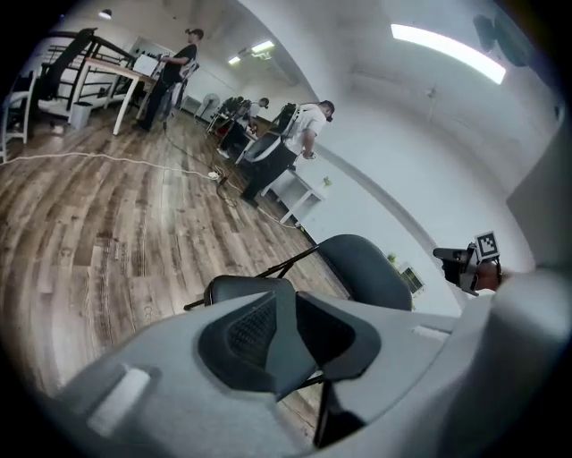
Are the camera and pixel (197, 238) more than 0.5 m apart? Write 1 for yes and 0 for no. 1
Give the depth of pixel (371, 227) relative to the camera. Answer in metres. Round it. 1.9 m
If I'm looking through this camera, how far away is pixel (346, 223) (metres)? Round it. 2.2 m
Order pixel (196, 147) and pixel (179, 253) by distance to the camera: which is closest? pixel (179, 253)
Tell me the distance between the camera and pixel (167, 156). Answer in metres. Round it. 1.3 m
